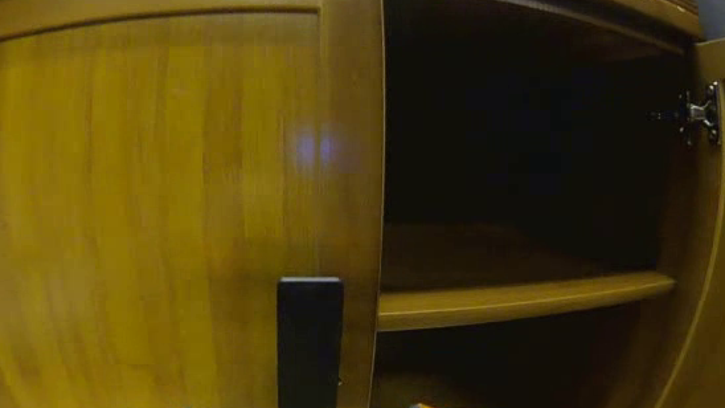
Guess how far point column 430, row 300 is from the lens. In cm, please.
25.6cm.
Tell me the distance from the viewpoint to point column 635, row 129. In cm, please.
33.0cm.
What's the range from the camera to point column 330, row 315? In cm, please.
20.3cm.
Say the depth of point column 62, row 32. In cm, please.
15.9cm.
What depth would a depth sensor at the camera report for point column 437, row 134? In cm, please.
48.8cm.
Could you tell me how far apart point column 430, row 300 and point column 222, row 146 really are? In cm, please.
16.1cm.
